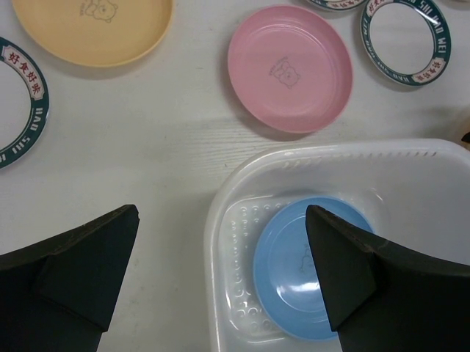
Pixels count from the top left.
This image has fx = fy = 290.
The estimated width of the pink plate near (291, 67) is 195mm.
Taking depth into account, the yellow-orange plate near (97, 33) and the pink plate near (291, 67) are 281mm apart.
